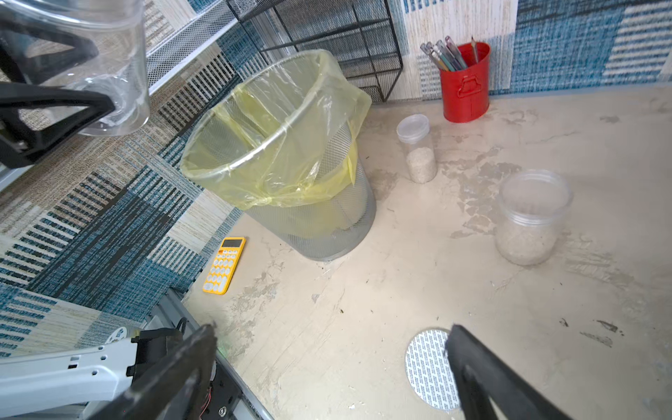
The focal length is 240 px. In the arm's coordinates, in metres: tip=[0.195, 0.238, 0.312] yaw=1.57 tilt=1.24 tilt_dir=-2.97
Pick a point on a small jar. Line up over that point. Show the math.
Small jar: pixel (414, 126)
Where the gripper would land: (437, 407)
Offset right in the image ≈ 0.077 m, ignoring height (the point only appears left of the landing spot because of the viewpoint)
Offset up in the image ≈ 0.355 m
Image right, in the arm's axes = (cos(yaw), sin(yaw)) = (cos(1.57), sin(1.57)) = (0.001, 1.000)
Image up, in the arm's axes = (-sin(yaw), cos(yaw)) = (-1.000, 0.001)
Move = offset right × image right + offset up × image up = 0.077 × (0.001, 1.000) + 0.355 × (-1.000, 0.001) = (-0.355, 0.077) m
New position = tip + move = (0.195, 0.238) + (-0.355, 0.077) = (-0.160, 0.315) m
Distance to move = √((-0.355)² + 0.077²) = 0.363 m
Lined up before the move (within 0.02 m)? 0.363 ≥ 0.02, so no
